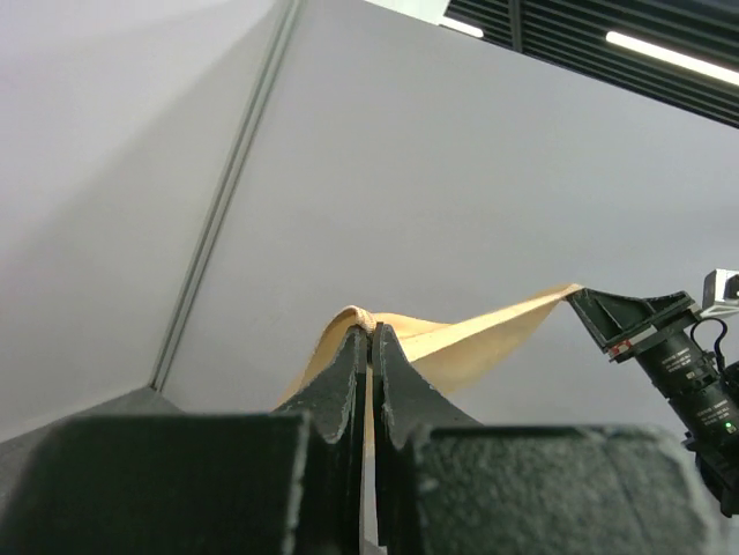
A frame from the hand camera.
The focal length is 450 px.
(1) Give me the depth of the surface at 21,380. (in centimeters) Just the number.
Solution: 73.8
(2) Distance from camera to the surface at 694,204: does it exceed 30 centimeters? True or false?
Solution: true
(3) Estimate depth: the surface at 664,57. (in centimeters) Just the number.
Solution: 344.1
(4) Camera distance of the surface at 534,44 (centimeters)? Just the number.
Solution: 382.4
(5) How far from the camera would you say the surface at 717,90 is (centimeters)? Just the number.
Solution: 349.2
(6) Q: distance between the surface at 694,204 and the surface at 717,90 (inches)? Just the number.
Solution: 148.6
